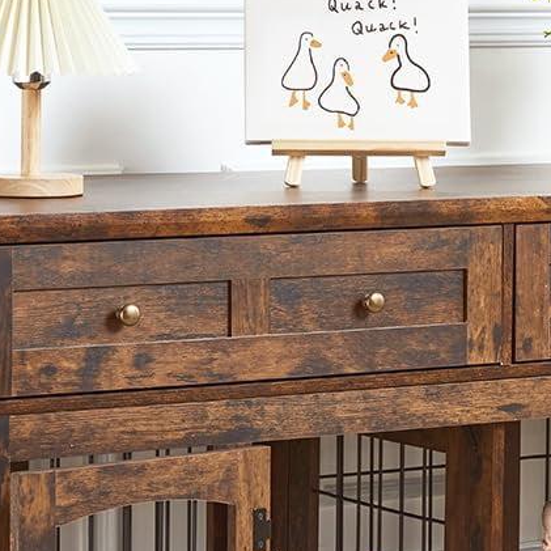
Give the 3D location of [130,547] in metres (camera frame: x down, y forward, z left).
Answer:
(0.35, 2.87, 0.19)

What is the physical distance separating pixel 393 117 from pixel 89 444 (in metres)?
0.64

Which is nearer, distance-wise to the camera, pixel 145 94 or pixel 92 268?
pixel 92 268

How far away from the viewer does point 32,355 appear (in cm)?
238

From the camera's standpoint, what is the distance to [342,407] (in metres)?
2.58

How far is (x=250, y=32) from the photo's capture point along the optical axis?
279 centimetres

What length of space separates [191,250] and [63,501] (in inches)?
12.4

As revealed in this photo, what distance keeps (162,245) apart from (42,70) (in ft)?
0.84

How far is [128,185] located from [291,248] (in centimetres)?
38

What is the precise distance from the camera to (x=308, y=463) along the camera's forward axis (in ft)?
9.77

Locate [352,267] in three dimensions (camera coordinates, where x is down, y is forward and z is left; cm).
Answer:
(-1, 256, -9)

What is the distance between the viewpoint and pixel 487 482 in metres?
2.71

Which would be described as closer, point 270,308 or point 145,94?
point 270,308

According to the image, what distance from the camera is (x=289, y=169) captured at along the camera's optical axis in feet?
9.16

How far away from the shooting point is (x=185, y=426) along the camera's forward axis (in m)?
2.48

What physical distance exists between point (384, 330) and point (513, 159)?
34.2 inches

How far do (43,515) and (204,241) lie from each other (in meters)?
0.36

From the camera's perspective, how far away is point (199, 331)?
97.7 inches

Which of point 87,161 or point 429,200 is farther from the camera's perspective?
point 87,161

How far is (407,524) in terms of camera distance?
3.32m

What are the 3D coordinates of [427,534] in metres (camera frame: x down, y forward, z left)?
(0.38, 3.20, -0.22)
